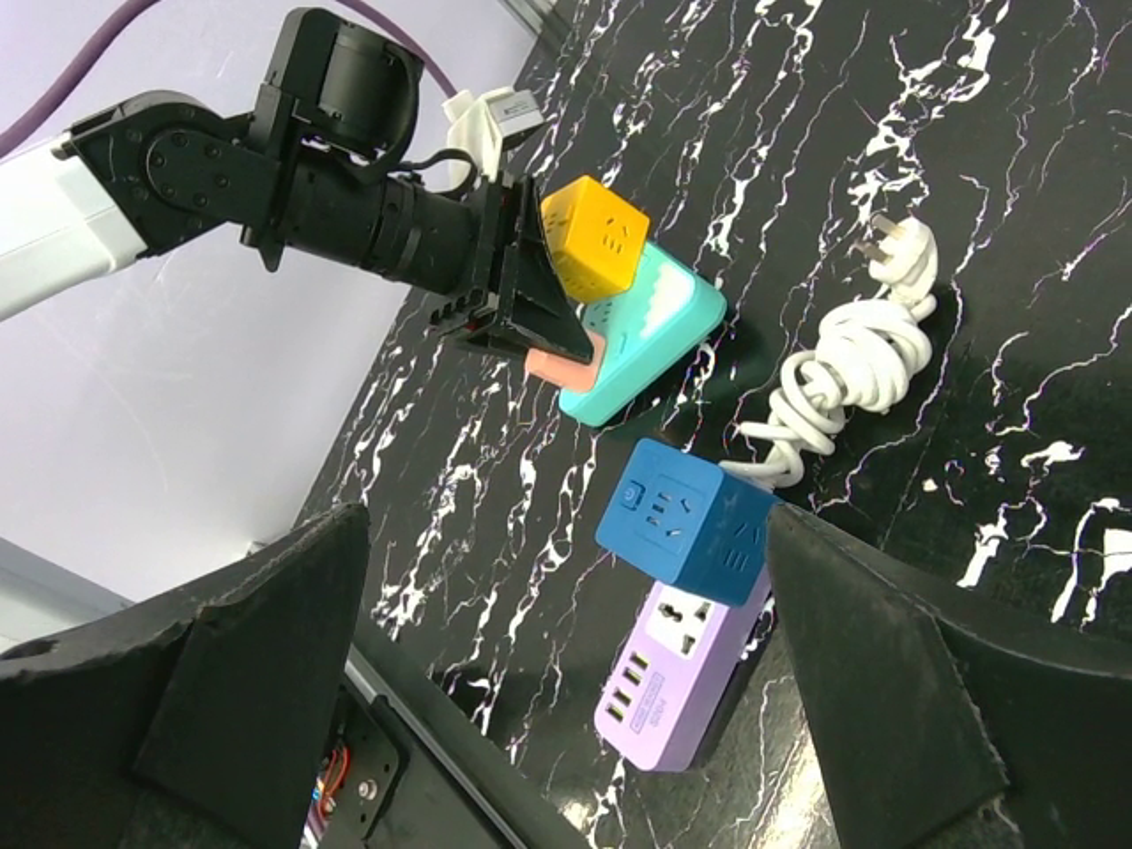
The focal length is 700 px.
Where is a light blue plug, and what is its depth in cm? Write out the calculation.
Pixel: (650, 326)
Opposite edges: (562, 410), (692, 273)
Apparent size = √((692 - 562)² + (410 - 273)²) = 189 px
True size ≈ 13.1 cm
Depth = focal length · true size / apparent size = 700 · 13.1 / 189 = 48.5 cm
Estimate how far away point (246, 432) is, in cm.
77.3
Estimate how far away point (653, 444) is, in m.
0.345
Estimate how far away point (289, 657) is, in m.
0.107
